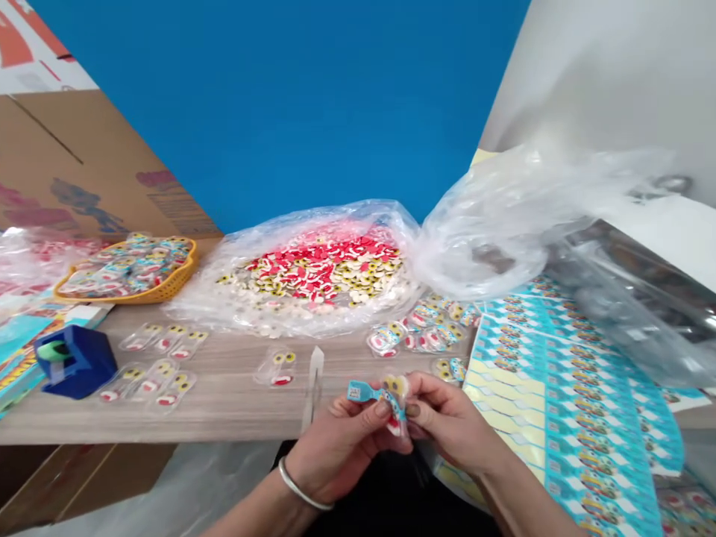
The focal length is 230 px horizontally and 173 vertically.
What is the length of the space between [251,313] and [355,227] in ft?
1.087

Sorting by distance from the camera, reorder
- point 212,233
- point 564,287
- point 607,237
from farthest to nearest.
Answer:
1. point 212,233
2. point 564,287
3. point 607,237

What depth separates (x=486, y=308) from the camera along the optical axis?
0.480 m

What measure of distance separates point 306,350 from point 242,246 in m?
0.355

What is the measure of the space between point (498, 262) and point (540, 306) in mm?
157

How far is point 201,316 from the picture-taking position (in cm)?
48.3

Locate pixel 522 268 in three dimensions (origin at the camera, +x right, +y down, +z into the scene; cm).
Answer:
(36.0, 0.1, 50.2)

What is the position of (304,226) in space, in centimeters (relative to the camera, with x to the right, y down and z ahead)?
(-12.6, -13.2, 54.8)

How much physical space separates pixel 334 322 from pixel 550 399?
0.380 metres

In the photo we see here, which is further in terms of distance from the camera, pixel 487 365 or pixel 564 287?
pixel 564 287

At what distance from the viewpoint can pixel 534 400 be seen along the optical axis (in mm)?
351

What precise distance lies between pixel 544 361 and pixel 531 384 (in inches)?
2.35

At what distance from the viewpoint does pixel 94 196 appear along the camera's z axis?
1.928 ft

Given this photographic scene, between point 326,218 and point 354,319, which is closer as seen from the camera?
point 354,319

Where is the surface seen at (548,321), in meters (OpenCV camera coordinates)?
(0.375, 0.140, 0.451)

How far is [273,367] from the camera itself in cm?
41.4

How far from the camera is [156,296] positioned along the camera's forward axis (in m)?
0.499

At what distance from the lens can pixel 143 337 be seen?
484 mm

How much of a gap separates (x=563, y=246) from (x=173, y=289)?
2.695ft

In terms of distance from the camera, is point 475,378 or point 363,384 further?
point 475,378

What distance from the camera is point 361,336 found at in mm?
450

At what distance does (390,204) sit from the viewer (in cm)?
47.9

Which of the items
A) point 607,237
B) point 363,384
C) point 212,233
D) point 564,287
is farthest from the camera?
point 212,233
